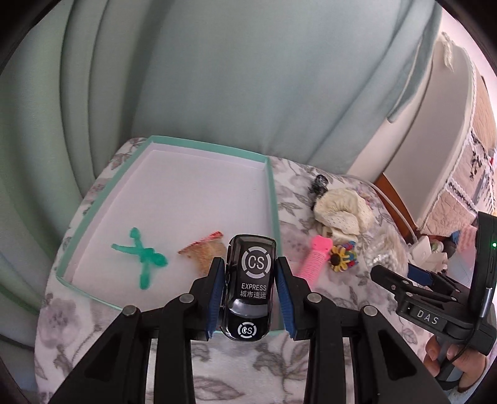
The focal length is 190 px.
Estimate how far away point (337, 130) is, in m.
0.34
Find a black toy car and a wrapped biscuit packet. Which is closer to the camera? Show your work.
Black toy car: at (250, 285), depth ≈ 9.9 cm
Wrapped biscuit packet: at (204, 252), depth ≈ 18.2 cm
Compare the depths: 9.9 < 18.2
Closer to the camera: black toy car
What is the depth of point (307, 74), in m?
0.26
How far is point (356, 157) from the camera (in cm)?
41.2
